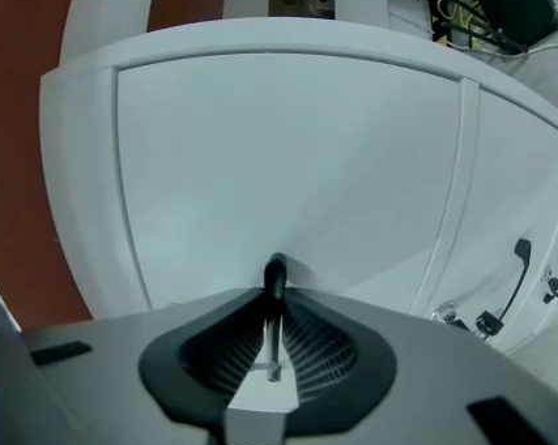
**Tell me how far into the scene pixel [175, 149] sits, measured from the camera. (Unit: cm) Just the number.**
7.8

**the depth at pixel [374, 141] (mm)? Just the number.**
90

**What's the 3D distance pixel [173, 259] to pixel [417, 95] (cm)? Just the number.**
15.6

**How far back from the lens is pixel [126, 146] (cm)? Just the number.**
7.7

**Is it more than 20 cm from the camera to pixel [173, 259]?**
nope

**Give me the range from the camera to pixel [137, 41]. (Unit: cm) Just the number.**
5.9

